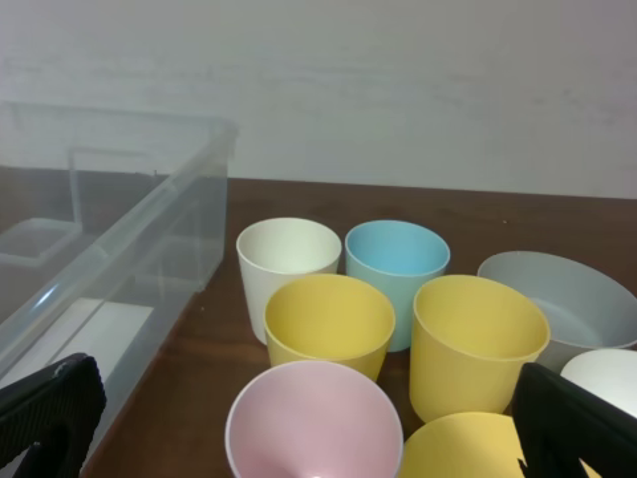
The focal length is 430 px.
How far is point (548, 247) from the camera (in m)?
0.479
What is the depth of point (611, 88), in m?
0.521
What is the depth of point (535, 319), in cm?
25.3
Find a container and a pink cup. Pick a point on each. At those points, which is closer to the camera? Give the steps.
Container: pixel (53, 203), depth ≈ 46.7 cm
Pink cup: pixel (312, 425), depth ≈ 23.0 cm
Comparison: 23.0 < 46.7
Closer: pink cup
